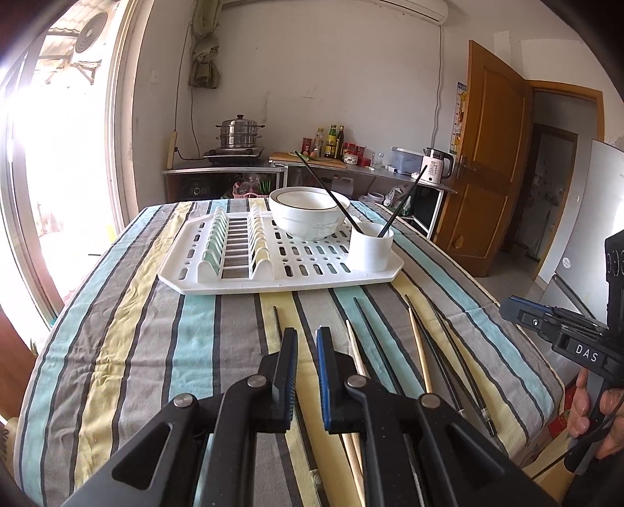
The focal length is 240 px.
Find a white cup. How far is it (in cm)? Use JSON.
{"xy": [369, 252], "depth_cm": 35.5}
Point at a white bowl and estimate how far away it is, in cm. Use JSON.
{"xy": [302, 211], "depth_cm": 38.6}
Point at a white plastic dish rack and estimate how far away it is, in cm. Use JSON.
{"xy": [265, 266], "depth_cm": 32.0}
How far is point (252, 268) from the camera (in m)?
0.349
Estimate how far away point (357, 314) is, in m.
0.305
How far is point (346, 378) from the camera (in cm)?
8.2
